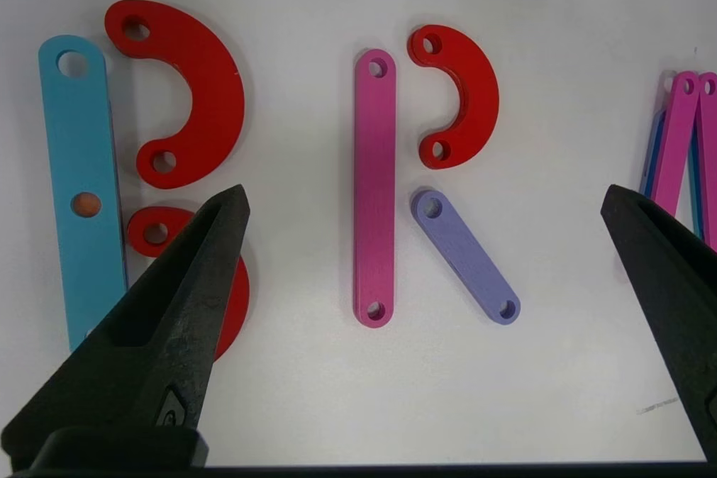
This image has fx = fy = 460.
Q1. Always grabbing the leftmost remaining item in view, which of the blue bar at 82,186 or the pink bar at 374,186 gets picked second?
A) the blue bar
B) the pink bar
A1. B

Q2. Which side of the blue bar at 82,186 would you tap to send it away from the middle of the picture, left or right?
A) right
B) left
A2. A

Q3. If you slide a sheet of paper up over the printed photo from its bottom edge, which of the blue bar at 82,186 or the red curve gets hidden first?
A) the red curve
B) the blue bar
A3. B

